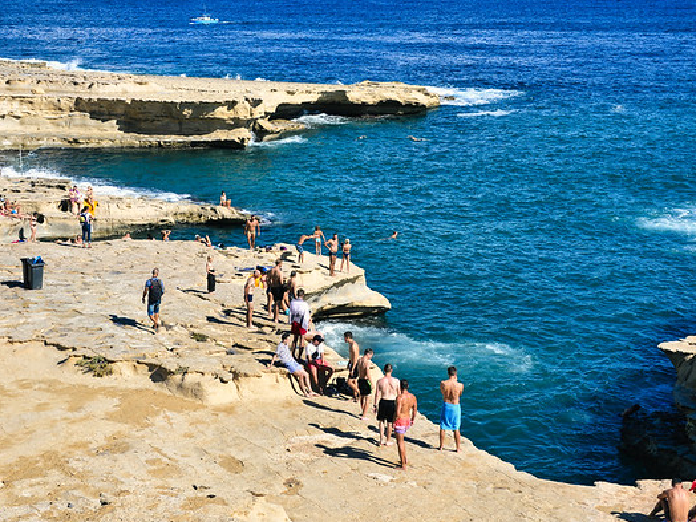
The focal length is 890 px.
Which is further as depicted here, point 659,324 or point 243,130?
point 243,130

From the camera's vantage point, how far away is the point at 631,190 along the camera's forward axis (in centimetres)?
4733

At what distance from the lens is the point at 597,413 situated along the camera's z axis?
26166 millimetres

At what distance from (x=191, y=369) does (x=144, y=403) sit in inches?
58.6

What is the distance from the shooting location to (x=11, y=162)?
160 feet

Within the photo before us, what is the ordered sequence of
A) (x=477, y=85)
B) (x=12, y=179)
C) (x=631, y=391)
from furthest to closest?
1. (x=477, y=85)
2. (x=12, y=179)
3. (x=631, y=391)

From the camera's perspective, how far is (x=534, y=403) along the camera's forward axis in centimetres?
2639

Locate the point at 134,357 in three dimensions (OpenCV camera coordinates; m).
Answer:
(-4.87, 2.21, 20.32)

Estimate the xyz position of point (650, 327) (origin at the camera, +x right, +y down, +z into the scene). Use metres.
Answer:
(10.79, 2.36, 31.74)

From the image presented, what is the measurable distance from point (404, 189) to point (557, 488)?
102 feet

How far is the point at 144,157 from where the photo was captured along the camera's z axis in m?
52.6

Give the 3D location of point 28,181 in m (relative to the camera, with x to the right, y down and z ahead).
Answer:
(-15.18, -3.79, 41.96)

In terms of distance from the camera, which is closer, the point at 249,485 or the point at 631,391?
the point at 249,485

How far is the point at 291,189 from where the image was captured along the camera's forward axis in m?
47.3

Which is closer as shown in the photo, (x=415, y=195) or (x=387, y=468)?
(x=387, y=468)

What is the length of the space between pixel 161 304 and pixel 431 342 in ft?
31.2

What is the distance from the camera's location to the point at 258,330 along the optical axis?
79.0 ft

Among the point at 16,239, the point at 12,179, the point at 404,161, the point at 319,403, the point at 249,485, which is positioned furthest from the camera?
the point at 404,161

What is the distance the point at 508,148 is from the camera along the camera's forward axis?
56.3 m

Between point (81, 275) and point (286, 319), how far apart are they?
6.83 metres

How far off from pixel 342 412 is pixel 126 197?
81.8 ft

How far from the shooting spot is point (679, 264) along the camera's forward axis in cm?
3717

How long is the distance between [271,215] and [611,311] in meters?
17.1
